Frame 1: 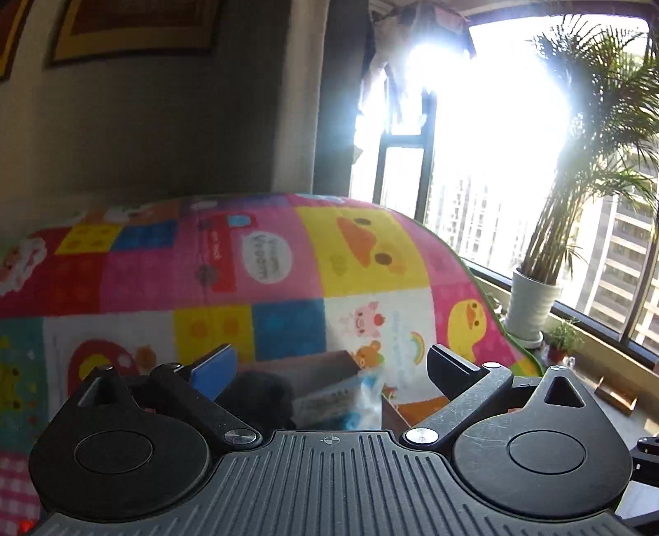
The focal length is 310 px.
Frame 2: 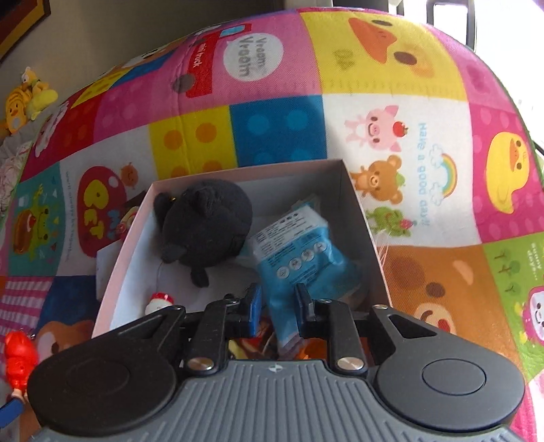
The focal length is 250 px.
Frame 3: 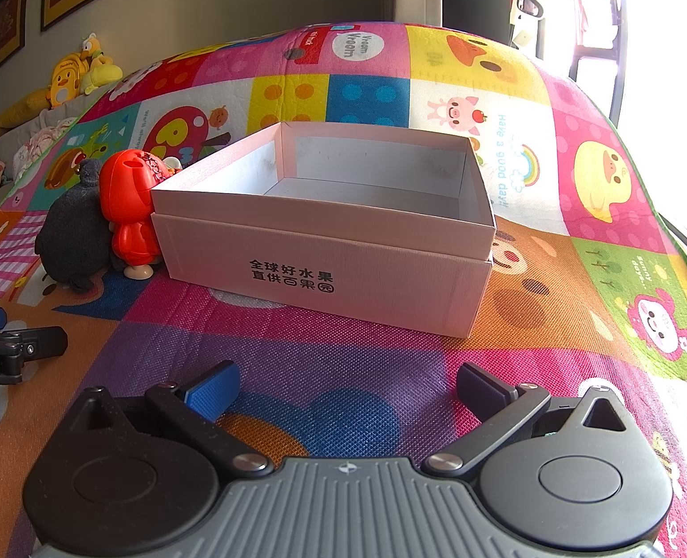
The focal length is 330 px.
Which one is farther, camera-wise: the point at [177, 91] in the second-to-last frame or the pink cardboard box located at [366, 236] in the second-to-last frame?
point at [177, 91] in the second-to-last frame
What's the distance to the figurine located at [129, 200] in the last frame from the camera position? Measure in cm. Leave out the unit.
18
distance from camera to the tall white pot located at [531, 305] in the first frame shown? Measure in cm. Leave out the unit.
139
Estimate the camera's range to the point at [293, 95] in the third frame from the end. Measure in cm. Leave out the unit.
56
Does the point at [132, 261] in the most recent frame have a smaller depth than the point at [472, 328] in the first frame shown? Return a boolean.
True
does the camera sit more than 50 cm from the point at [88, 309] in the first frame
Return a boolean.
False
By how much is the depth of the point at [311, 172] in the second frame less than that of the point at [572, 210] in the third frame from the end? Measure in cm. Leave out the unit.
102
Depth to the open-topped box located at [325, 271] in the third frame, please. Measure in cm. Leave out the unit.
17
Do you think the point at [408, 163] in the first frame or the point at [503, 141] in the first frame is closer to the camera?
point at [503, 141] in the first frame
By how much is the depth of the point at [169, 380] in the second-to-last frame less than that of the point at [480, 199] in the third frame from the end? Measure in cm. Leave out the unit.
212
